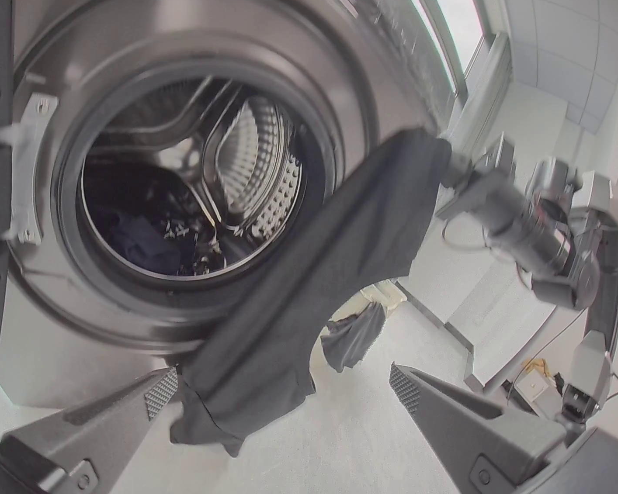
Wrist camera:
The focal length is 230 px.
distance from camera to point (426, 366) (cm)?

Close to 130.5 cm.

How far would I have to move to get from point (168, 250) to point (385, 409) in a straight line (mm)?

I get 949 mm.

